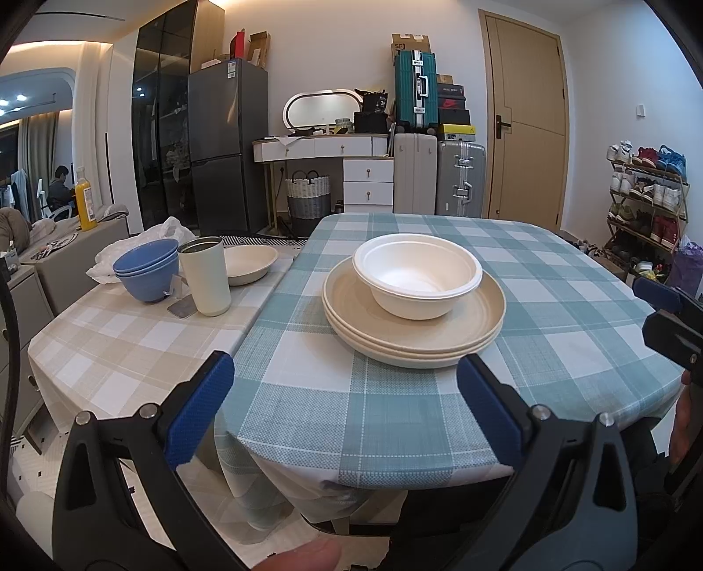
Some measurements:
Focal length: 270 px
<question>Would the spot at pixel 192,340 be farther from the viewpoint than the teal-checked desk at pixel 548,307? (yes/no)
Don't guess: give "none" if it isn't shown.</question>
<answer>yes</answer>
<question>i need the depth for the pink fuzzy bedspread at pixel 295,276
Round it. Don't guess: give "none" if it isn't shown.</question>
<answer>none</answer>
<question>How far apart, point to point, are the spot at pixel 511,381 and the spot at pixel 554,298? Round it.</question>
<answer>around 26 cm</answer>
